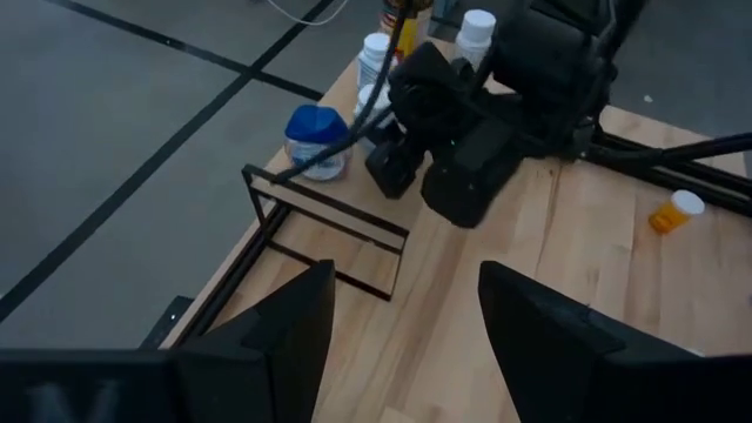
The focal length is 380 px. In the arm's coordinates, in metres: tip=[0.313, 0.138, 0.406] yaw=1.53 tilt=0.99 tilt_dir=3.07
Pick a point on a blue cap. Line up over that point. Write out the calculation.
Blue cap: at (317, 127)
Going straight down, the gripper lands: below the picture
Error right in the picture ≈ -0.068 m
Error up in the picture ≈ 0.256 m
Picture right, in the arm's axes = (cos(yaw), sin(yaw)) = (cos(1.53), sin(1.53)) = (0.041, 0.999)
Picture up, in the arm's axes = (-sin(yaw), cos(yaw)) = (-0.999, 0.041)
Move = error right * picture right + error up * picture up = -0.068 * (0.041, 0.999) + 0.256 * (-0.999, 0.041) = (-0.259, -0.057) m
New position = tip + move = (0.313, 0.138) + (-0.259, -0.057) = (0.054, 0.081) m
Length of the move = sqrt((-0.259)^2 + (-0.057)^2) = 0.265 m
Lined up before moving (within 0.02 m)? 0.265 >= 0.02, so no
